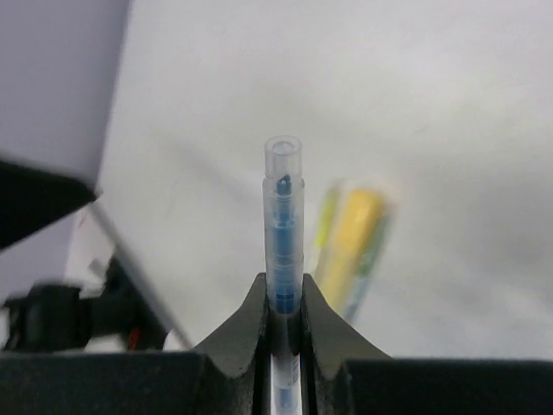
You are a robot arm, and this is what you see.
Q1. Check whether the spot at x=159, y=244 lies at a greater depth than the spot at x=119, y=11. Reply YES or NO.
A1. NO

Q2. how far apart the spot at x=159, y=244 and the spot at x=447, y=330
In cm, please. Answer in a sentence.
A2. The distance of the spot at x=159, y=244 from the spot at x=447, y=330 is about 38.5cm.

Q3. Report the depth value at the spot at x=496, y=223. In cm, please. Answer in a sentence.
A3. The spot at x=496, y=223 sits 21.7cm from the camera.

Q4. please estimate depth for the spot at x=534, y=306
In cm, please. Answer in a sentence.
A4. The distance between the camera and the spot at x=534, y=306 comes out to 20.2cm.

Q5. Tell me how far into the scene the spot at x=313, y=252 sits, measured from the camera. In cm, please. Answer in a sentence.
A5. By my estimate, the spot at x=313, y=252 is 31.9cm from the camera.

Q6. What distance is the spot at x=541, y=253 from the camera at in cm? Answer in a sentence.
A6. The scene depth at the spot at x=541, y=253 is 20.0cm.

